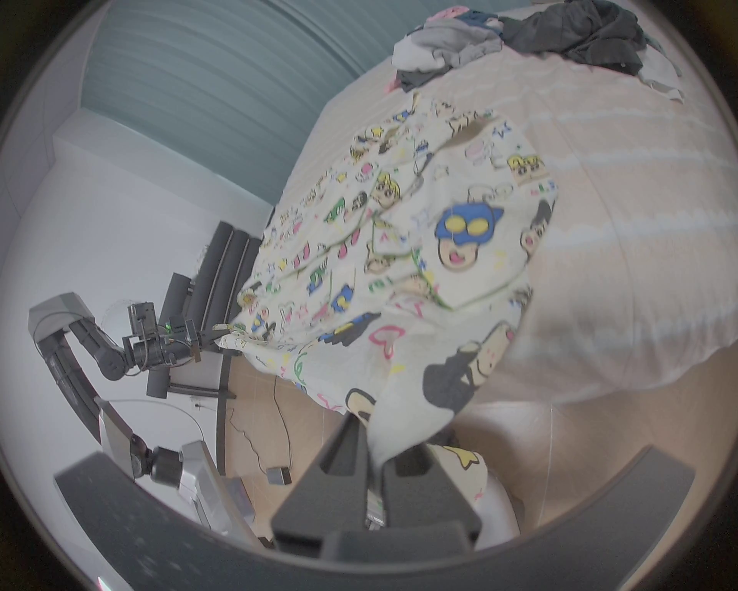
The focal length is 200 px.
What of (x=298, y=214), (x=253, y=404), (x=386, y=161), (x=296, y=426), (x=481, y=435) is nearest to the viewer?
(x=481, y=435)

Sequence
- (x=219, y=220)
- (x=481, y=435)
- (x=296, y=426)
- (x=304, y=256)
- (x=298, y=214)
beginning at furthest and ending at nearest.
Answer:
(x=219, y=220) > (x=296, y=426) > (x=298, y=214) > (x=304, y=256) > (x=481, y=435)

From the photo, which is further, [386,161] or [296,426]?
[296,426]

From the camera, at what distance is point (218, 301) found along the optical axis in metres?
1.520

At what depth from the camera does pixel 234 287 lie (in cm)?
166.3

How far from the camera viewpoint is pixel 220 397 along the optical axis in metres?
1.462

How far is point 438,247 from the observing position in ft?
0.516

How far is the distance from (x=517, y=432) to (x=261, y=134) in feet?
7.167

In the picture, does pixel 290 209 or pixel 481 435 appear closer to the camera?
pixel 481 435

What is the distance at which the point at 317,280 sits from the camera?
27.3 cm

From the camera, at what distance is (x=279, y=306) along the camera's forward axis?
0.324 meters

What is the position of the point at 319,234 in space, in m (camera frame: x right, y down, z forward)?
(-0.080, -0.100, 0.312)

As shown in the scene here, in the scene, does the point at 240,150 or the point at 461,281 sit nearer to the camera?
the point at 461,281

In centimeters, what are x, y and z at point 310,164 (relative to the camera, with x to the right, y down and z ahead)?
(-18.3, -41.1, 54.1)

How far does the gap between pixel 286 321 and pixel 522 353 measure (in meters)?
0.297

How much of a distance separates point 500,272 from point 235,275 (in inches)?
82.11

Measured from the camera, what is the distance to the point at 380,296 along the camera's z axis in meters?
0.173

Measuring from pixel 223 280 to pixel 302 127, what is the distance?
1.518m

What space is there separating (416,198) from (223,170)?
7.647 feet

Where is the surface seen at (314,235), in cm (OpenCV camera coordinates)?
(-9.2, -10.3, 32.4)

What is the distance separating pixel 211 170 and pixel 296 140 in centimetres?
98.1

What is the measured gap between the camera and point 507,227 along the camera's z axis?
0.127 m

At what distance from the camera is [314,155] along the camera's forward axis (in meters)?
0.557
